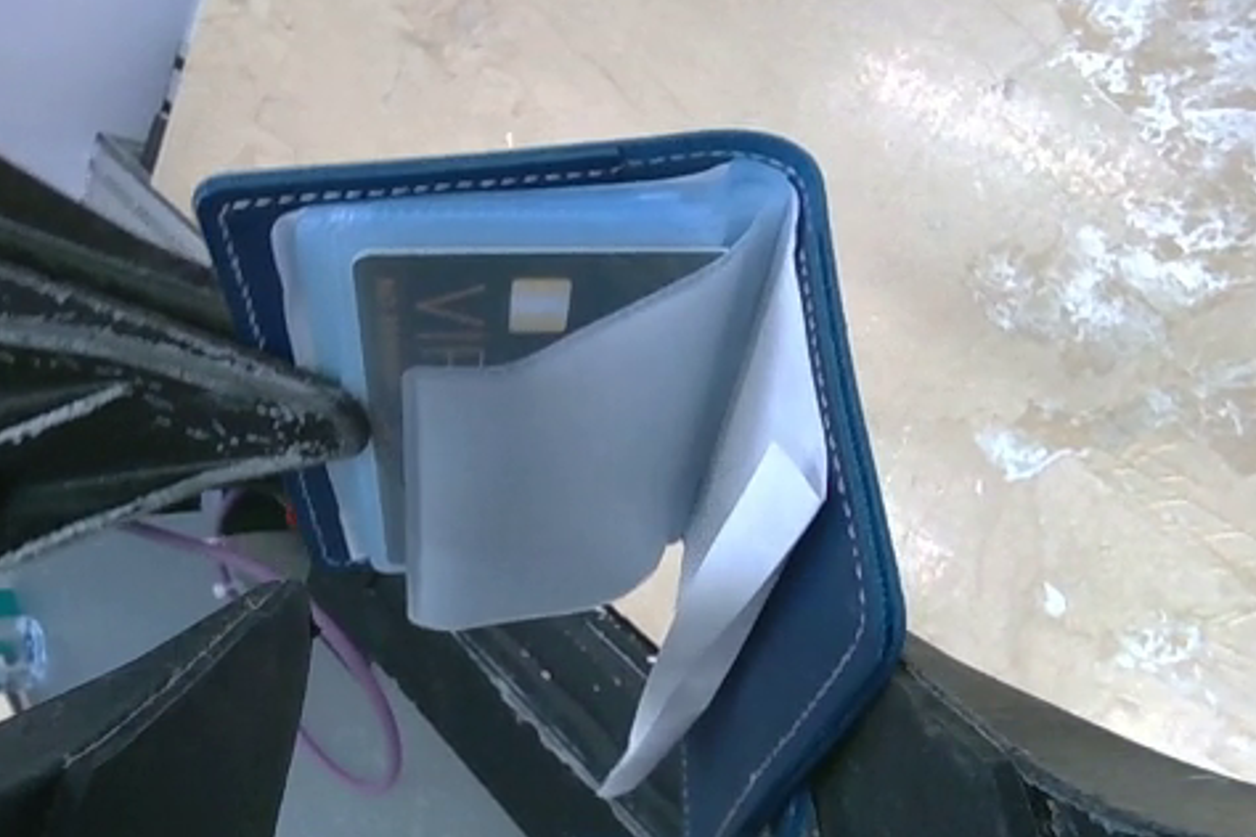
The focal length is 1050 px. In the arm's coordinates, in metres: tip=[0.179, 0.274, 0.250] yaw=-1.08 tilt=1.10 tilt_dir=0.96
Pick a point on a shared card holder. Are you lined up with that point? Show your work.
Shared card holder: at (692, 419)
Where the gripper would land if lowered vertically: (1041, 558)
Error right in the image: about 0.009 m, after correcting for the viewing angle (in raw pixels, the point is left of the landing spot)
Error up in the image: about 0.028 m
Image right, in the arm's axes = (cos(yaw), sin(yaw)) = (cos(-1.08), sin(-1.08)) = (0.471, -0.882)
Image up, in the arm's axes = (-sin(yaw), cos(yaw)) = (0.882, 0.471)
Move = error right * image right + error up * image up = 0.009 * (0.471, -0.882) + 0.028 * (0.882, 0.471) = (0.029, 0.005) m
Target = tip + move = (0.179, 0.274) + (0.029, 0.005) = (0.208, 0.279) m
Length of the move = sqrt(0.029^2 + 0.005^2) = 0.029 m
Lined up (within 0.02 m)? 0.029 >= 0.02, so no
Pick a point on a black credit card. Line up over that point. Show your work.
Black credit card: at (443, 308)
Where the gripper would land if lowered vertically: (1041, 558)
Error right in the image: about -0.007 m
Error up in the image: about 0.041 m
Image right, in the arm's axes = (cos(yaw), sin(yaw)) = (cos(-1.08), sin(-1.08)) = (0.471, -0.882)
Image up, in the arm's axes = (-sin(yaw), cos(yaw)) = (0.882, 0.471)
Move = error right * image right + error up * image up = -0.007 * (0.471, -0.882) + 0.041 * (0.882, 0.471) = (0.033, 0.025) m
Target = tip + move = (0.179, 0.274) + (0.033, 0.025) = (0.212, 0.299) m
Length of the move = sqrt(0.033^2 + 0.025^2) = 0.041 m
Lined up before moving (within 0.02 m)? 0.041 >= 0.02, so no
